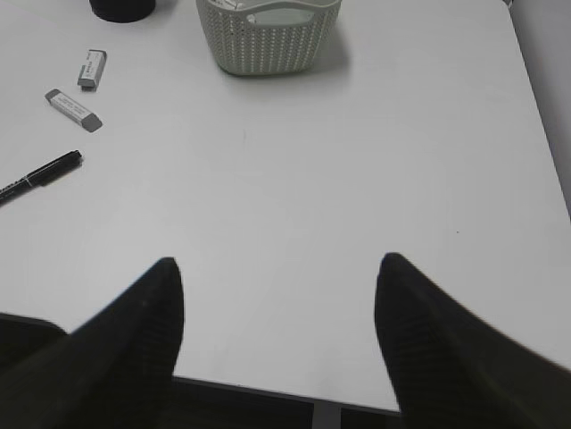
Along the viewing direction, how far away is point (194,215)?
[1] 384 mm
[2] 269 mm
1
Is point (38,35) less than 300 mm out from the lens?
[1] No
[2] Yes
1
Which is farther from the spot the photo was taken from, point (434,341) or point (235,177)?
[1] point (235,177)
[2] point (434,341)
1
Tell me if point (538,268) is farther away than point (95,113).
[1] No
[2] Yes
1
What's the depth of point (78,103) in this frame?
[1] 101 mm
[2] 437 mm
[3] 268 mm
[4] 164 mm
2
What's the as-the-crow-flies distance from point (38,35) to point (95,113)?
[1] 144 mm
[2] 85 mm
1
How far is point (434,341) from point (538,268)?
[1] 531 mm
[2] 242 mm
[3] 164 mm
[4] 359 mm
4
